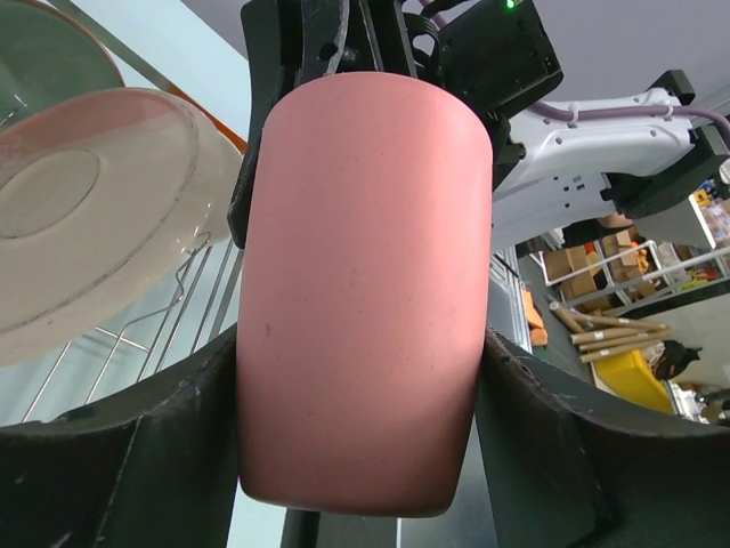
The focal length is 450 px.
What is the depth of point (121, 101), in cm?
28.4
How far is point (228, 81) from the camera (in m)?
0.62
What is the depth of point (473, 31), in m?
0.23
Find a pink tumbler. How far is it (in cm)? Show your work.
Position in the image: (363, 313)
Opposite edges: (349, 512), (379, 73)
Size in the image = √((379 - 349)² + (512 - 73)²) = 440 px
Actual size ≈ 10.0 cm
Distance from the camera = focal length · actual size / size in the image = 450 · 10.0 / 440 = 10.2 cm
